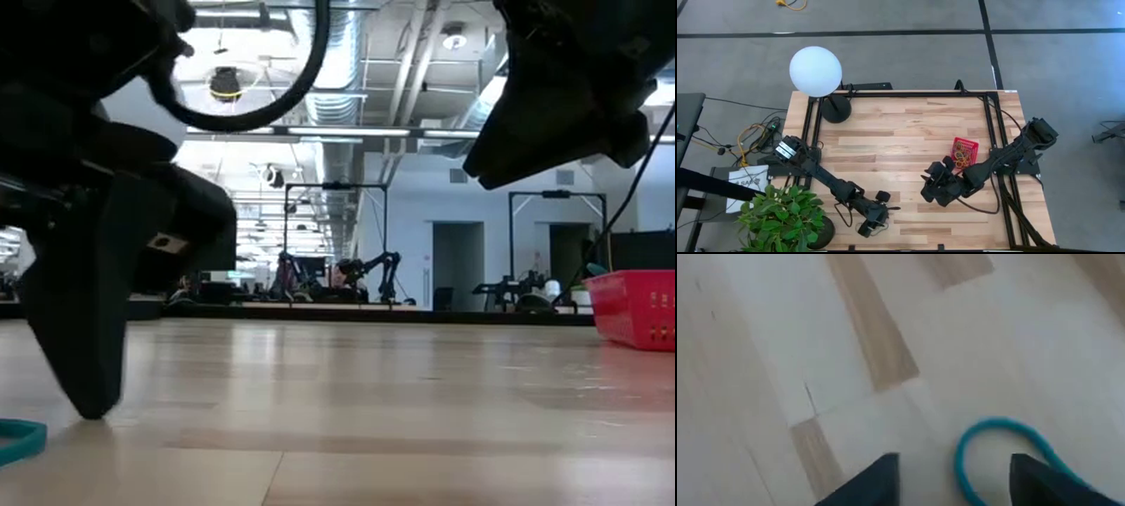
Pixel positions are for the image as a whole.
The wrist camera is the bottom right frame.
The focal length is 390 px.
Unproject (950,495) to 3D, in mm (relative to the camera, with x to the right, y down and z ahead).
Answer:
(14, 33, 107)

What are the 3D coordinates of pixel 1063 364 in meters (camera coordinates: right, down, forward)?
(0.055, -0.005, 0.126)

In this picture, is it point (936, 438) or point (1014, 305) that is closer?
point (936, 438)

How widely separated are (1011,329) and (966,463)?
5.0cm

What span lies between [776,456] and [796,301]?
5.2 cm

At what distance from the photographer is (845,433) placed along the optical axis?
4.48 inches

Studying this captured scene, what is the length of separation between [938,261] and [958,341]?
3.3 cm

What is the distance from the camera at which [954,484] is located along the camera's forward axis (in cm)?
10.9

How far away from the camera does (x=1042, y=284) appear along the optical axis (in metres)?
0.139

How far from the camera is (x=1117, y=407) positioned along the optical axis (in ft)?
0.396

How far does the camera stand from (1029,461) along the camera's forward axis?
0.099m

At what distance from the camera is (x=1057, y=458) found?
11.2 centimetres

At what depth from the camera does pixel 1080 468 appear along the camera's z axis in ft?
0.368

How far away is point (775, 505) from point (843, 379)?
4.1 centimetres

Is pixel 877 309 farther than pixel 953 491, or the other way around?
pixel 877 309

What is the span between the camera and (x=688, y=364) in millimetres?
120

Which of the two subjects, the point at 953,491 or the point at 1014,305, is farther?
the point at 1014,305
